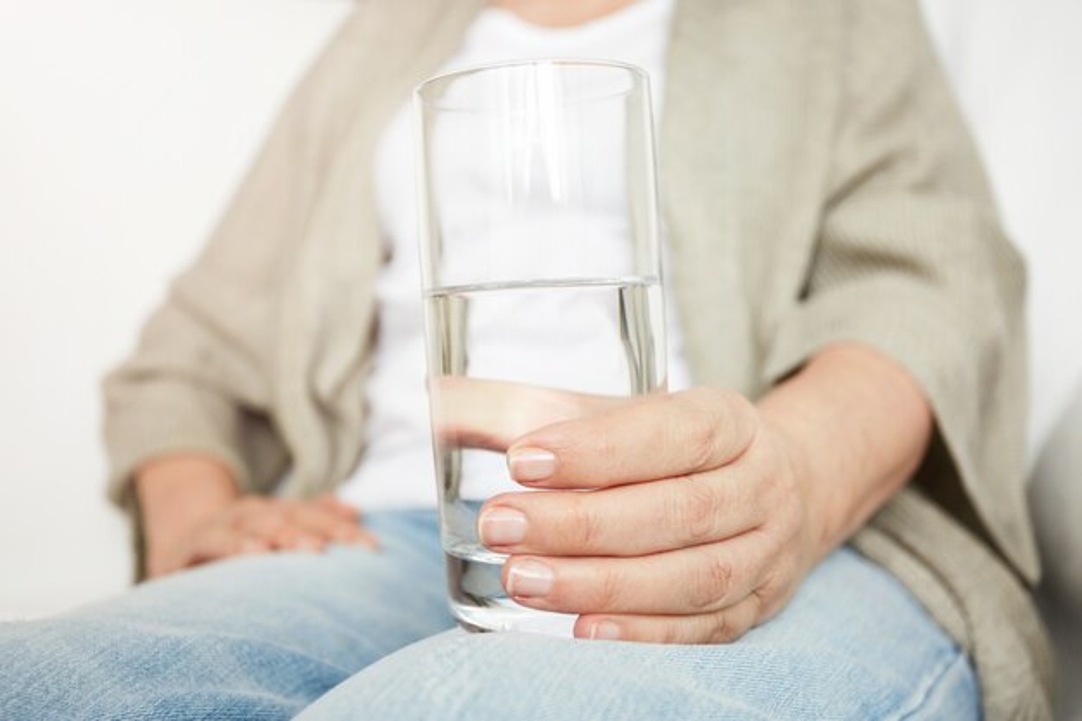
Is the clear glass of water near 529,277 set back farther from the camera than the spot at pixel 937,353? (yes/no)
No.

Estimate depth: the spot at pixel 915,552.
I'd estimate 57.6 cm.

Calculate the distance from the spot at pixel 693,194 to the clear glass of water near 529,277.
About 22.5 cm, straight-line.

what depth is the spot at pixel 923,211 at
62.0 cm or so.

